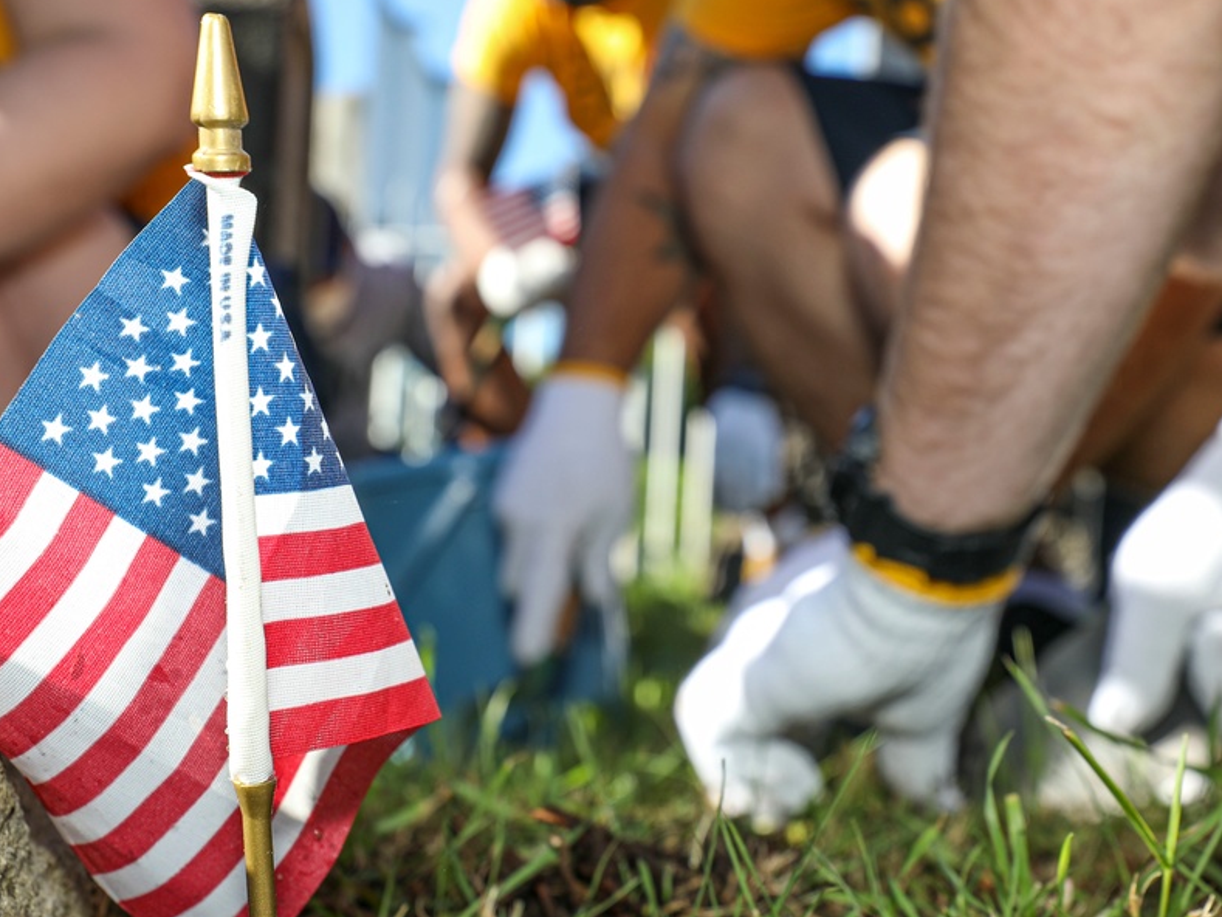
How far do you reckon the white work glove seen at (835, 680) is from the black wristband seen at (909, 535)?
0.068 m.
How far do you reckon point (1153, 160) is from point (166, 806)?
0.376 m.
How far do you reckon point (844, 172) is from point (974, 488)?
0.297 m.
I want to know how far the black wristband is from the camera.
0.636 m.
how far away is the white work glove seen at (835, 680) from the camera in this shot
0.664 m.
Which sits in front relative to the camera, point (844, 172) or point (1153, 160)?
Point (1153, 160).
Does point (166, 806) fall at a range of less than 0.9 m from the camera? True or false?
True.
